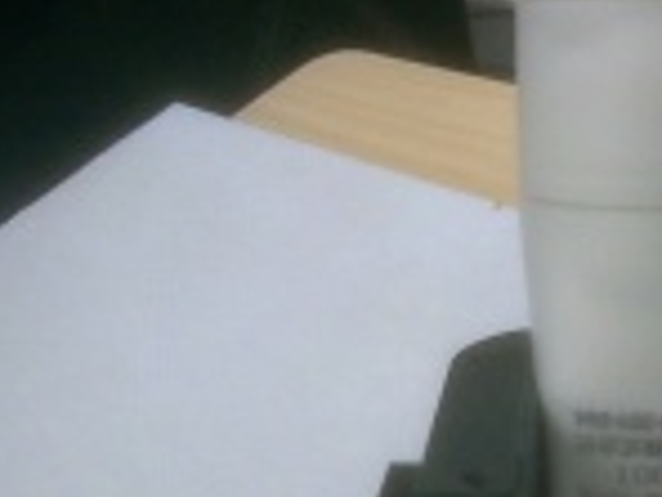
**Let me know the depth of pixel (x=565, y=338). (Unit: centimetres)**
7.8cm.

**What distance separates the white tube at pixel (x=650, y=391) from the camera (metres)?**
0.075m.

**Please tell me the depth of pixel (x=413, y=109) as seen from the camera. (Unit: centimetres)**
47.1cm.

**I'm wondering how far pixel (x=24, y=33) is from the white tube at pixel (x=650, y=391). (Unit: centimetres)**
100.6cm.

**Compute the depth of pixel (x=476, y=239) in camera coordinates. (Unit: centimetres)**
35.4cm.

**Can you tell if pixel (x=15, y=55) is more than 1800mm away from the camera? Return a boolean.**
False

